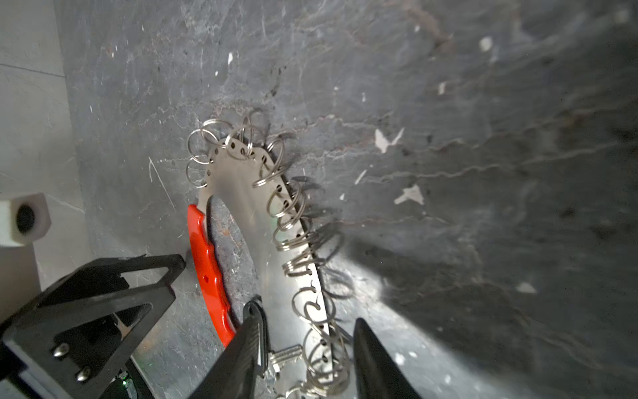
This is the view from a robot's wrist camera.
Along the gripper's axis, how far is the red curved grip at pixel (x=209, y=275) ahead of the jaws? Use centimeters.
7.6 centimeters
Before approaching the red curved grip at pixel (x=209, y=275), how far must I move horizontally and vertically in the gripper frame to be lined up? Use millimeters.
82 millimeters left, 46 millimeters down
